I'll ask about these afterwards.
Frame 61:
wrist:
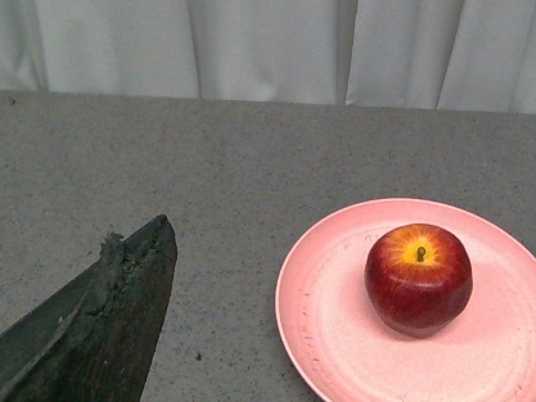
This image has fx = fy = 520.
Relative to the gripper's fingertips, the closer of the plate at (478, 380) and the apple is the apple.
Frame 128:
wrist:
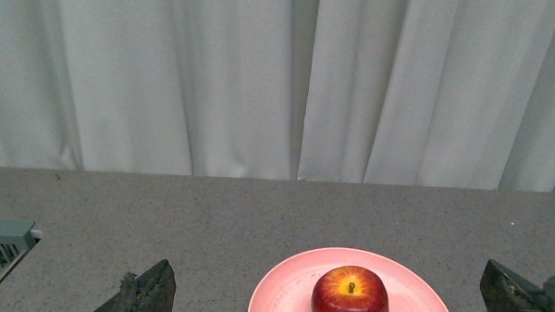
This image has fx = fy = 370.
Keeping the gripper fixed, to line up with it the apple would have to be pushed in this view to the left.
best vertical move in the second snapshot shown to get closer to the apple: down
